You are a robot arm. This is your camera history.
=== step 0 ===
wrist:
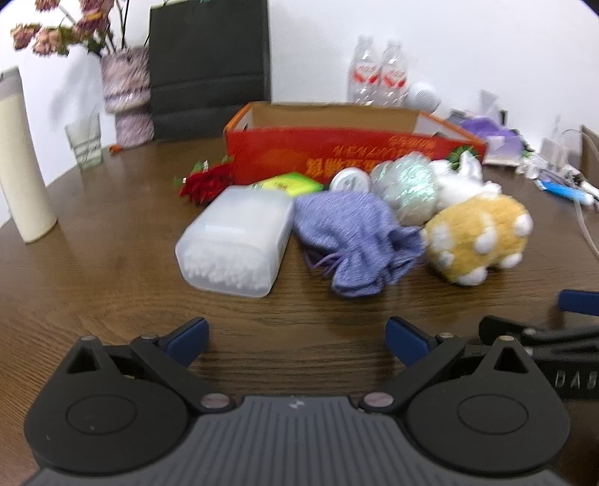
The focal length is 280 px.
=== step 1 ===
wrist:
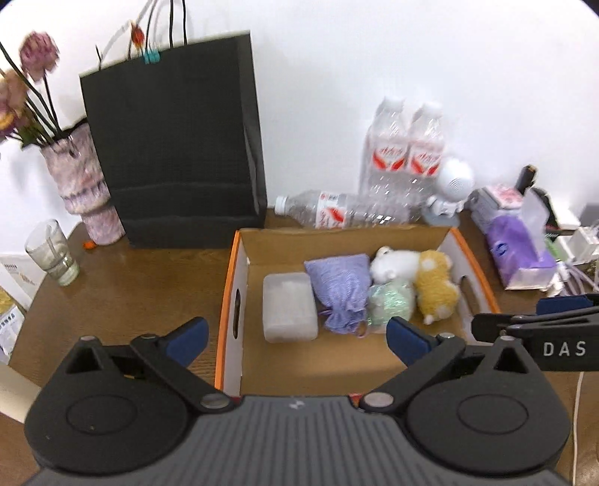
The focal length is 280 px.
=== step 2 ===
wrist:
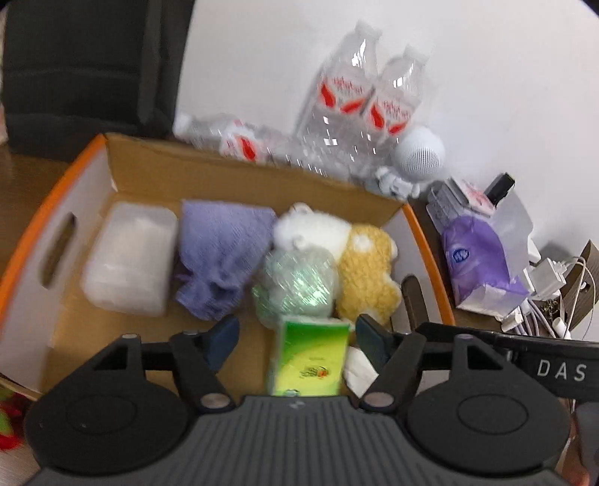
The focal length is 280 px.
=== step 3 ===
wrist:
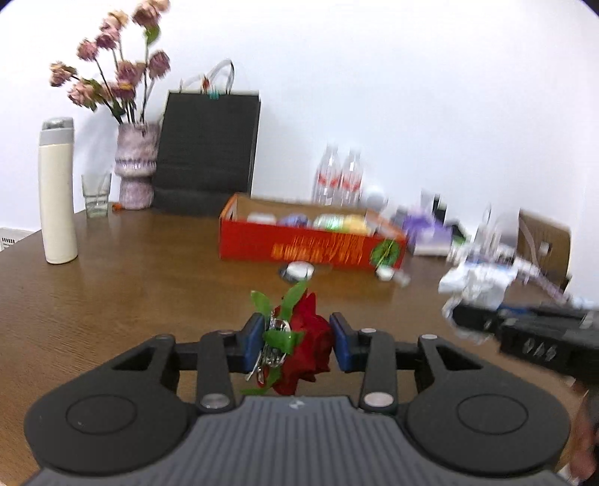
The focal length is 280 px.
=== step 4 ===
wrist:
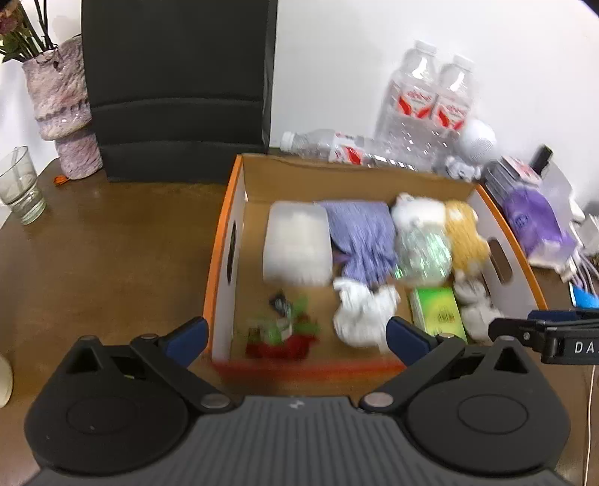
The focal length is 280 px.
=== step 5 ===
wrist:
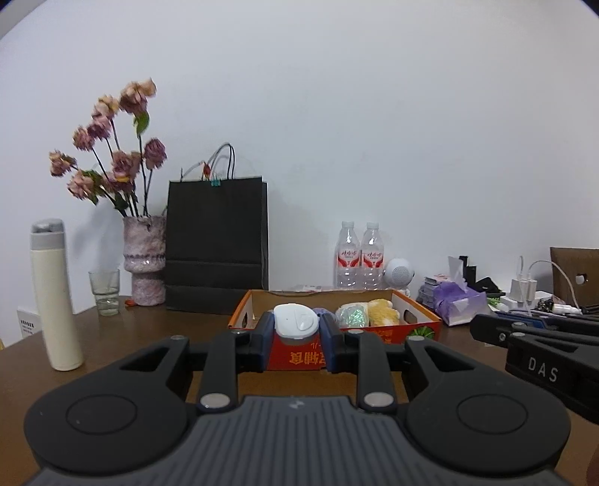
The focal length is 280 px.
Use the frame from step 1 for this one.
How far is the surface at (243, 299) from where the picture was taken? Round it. Roughly 37 cm.
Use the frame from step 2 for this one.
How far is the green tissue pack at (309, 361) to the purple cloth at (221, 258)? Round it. Roughly 9 cm.
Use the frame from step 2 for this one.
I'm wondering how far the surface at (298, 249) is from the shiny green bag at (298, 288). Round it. Roughly 4 cm.
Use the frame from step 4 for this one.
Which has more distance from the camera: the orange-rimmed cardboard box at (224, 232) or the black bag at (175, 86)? The black bag.
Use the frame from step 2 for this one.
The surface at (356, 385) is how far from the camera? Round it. Roughly 20 cm.
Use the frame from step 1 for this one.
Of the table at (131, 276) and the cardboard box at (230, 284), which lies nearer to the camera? The cardboard box.
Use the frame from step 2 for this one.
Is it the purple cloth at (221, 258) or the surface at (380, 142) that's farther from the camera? The surface at (380, 142).
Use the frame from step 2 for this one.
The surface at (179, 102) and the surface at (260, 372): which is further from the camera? The surface at (179, 102).
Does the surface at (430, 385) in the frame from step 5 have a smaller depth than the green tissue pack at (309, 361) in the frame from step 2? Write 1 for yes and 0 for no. 1
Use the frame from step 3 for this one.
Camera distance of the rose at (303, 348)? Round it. Roughly 13 cm.
